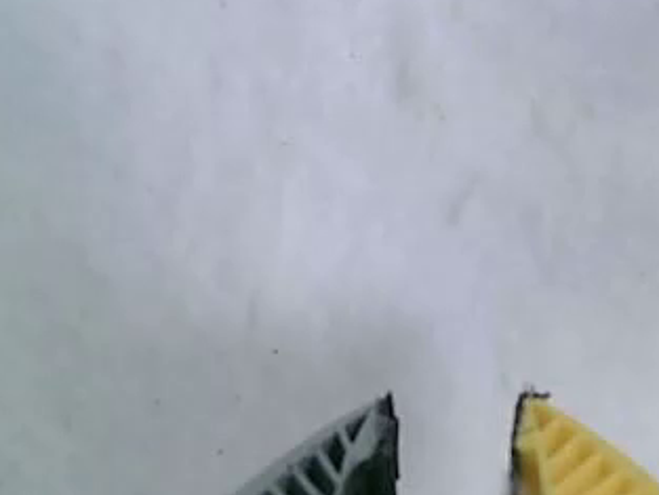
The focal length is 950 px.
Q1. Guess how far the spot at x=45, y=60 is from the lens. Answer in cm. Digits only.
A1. 20.6

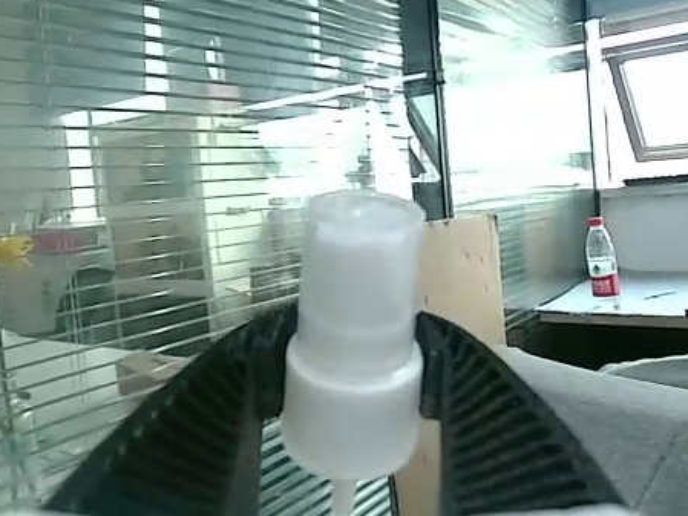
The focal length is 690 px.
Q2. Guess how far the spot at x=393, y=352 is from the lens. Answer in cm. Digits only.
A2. 12.0

